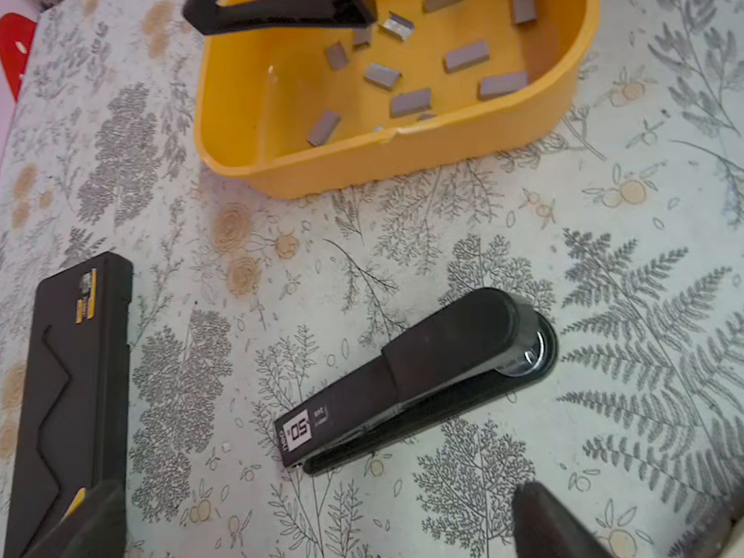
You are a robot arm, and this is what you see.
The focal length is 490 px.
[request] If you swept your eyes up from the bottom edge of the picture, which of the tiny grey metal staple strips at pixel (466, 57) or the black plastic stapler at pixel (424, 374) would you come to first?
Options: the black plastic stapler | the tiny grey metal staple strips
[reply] the black plastic stapler
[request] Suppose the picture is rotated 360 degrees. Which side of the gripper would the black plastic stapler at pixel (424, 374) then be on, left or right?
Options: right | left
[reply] right
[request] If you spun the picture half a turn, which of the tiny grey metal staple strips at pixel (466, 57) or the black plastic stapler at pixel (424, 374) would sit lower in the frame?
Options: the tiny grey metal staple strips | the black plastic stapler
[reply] the tiny grey metal staple strips
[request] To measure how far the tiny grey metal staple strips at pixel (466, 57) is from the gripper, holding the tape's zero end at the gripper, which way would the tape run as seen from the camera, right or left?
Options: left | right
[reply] right
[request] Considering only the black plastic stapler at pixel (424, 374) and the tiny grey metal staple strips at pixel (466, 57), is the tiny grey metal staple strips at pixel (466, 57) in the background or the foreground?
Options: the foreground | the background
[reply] the background
